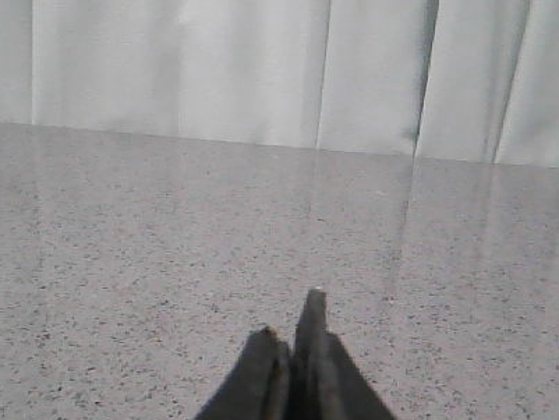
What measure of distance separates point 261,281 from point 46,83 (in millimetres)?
451

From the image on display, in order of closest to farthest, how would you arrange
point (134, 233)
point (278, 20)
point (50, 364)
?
point (50, 364)
point (134, 233)
point (278, 20)

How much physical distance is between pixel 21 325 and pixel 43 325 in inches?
0.41

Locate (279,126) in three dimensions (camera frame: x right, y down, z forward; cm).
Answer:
(0.0, -9.4, 77.3)

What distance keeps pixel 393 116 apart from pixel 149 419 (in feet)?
1.83

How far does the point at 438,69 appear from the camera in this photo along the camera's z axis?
749 millimetres

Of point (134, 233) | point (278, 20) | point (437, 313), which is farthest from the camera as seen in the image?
point (278, 20)

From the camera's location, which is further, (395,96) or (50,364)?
(395,96)

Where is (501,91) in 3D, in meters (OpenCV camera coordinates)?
(0.248, -0.133, 0.765)

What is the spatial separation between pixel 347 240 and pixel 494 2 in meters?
0.38

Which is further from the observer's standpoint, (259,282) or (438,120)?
(438,120)

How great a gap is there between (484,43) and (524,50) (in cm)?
4.8

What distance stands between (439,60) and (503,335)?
0.45 metres

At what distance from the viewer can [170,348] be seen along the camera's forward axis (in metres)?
0.33

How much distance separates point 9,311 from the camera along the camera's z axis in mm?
355

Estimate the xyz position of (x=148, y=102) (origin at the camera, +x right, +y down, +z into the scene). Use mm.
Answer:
(-144, -118, 763)

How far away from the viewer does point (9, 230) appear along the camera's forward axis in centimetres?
46.1

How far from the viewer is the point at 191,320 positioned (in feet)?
1.18

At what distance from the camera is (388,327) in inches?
14.54

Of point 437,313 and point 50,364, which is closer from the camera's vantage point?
point 50,364

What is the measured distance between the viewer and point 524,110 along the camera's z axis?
77.5 cm

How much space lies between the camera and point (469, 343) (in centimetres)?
35.7

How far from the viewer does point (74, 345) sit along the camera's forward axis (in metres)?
0.33
